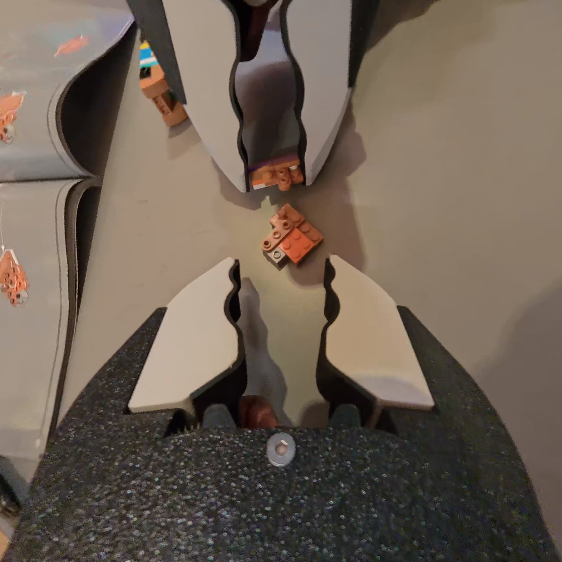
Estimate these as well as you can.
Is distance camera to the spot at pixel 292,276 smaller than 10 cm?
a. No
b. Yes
a

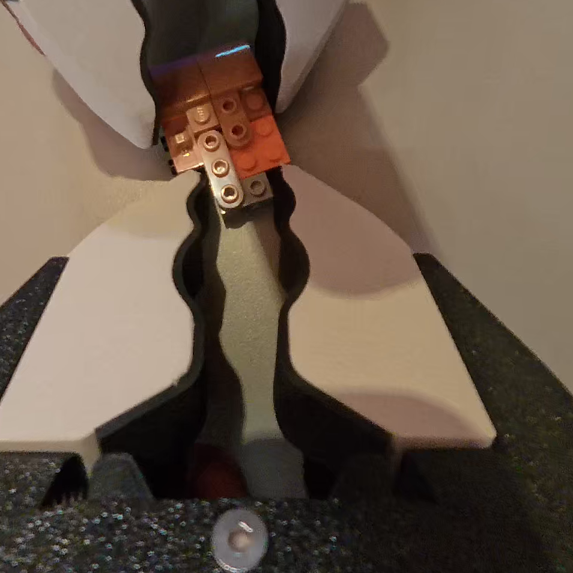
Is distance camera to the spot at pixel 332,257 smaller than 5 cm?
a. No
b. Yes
a

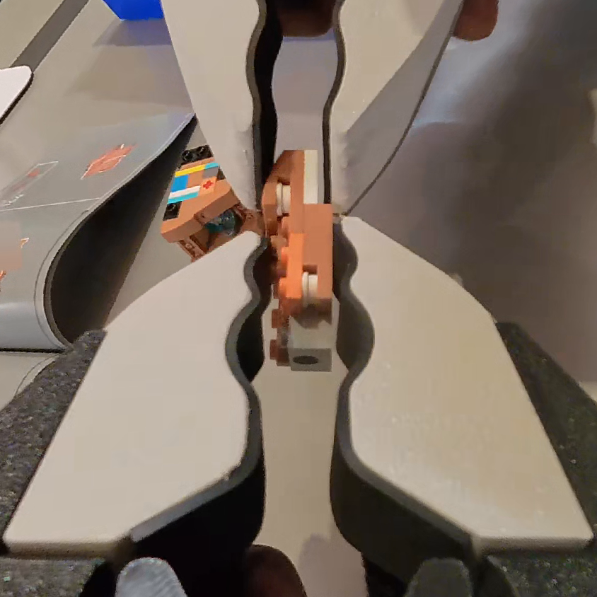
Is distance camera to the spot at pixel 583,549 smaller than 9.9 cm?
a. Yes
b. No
a

